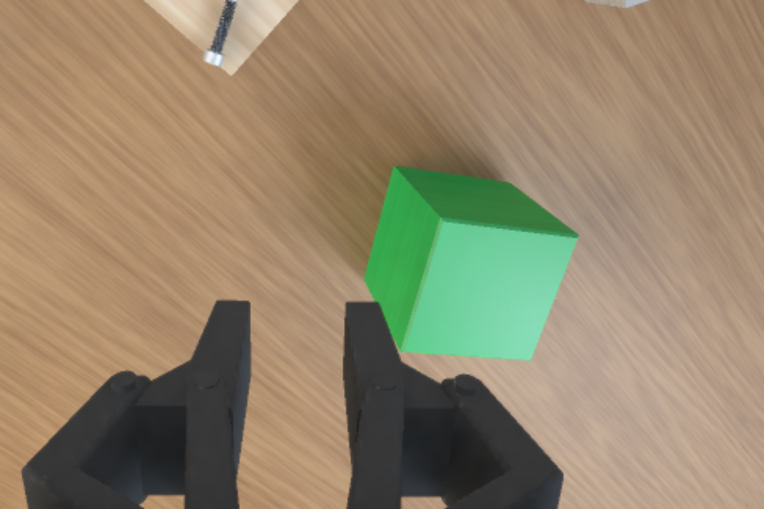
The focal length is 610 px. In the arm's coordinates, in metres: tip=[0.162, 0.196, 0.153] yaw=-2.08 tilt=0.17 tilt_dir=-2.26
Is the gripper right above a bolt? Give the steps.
Bolt: pixel (221, 35)
Where the gripper would land: (265, 219)
Offset right in the picture ≈ -0.014 m
Offset up in the picture ≈ 0.063 m
Picture right, in the arm's axes = (cos(yaw), sin(yaw)) = (cos(-2.08), sin(-2.08)) = (-0.487, -0.873)
Picture up, in the arm's axes = (-sin(yaw), cos(yaw)) = (0.873, -0.487)
Move = offset right × picture right + offset up × picture up = -0.014 × (-0.487, -0.873) + 0.063 × (0.873, -0.487) = (0.062, -0.018) m
New position = tip + move = (0.162, 0.196) + (0.062, -0.018) = (0.224, 0.178) m
Length of the move = √(0.062² + (-0.018)²) = 0.065 m
Lined up (within 0.02 m)? 0.065 ≥ 0.02, so no
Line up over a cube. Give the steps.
Cube: pixel (465, 265)
Where the gripper would land: (265, 219)
Offset right in the picture ≈ 0.054 m
Offset up in the picture ≈ 0.002 m
Picture right, in the arm's axes = (cos(yaw), sin(yaw)) = (cos(-2.08), sin(-2.08)) = (-0.487, -0.873)
Picture up, in the arm's axes = (-sin(yaw), cos(yaw)) = (0.873, -0.487)
Move = offset right × picture right + offset up × picture up = 0.054 × (-0.487, -0.873) + 0.002 × (0.873, -0.487) = (-0.025, -0.048) m
New position = tip + move = (0.162, 0.196) + (-0.025, -0.048) = (0.137, 0.148) m
Length of the move = √((-0.025)² + (-0.048)²) = 0.054 m
Lined up already (within 0.02 m)? 0.054 ≥ 0.02, so no
